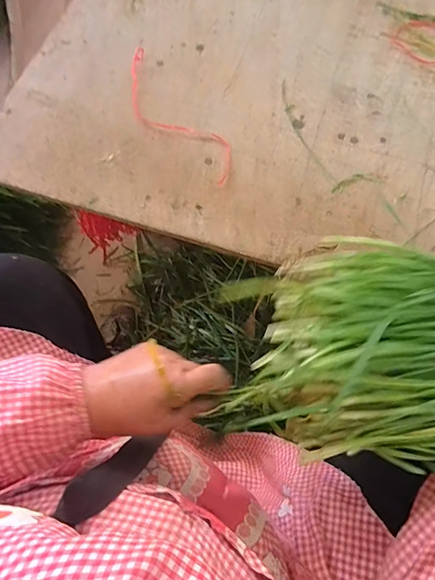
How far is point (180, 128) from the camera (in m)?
0.551
